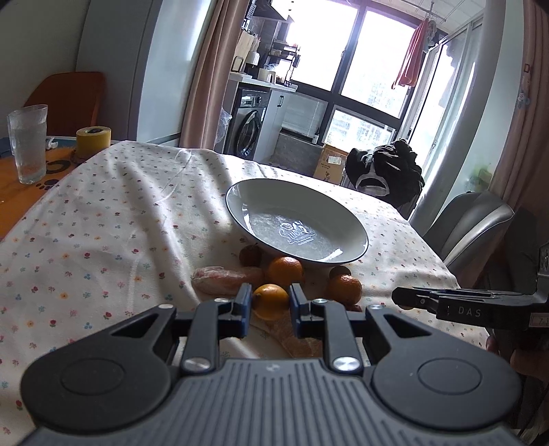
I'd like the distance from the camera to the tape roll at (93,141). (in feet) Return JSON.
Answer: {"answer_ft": 1.3}
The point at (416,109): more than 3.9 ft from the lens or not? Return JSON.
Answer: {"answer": true}
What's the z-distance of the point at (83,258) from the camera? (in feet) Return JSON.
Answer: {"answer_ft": 0.7}
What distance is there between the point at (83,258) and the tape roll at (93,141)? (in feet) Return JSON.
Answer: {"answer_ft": 1.0}
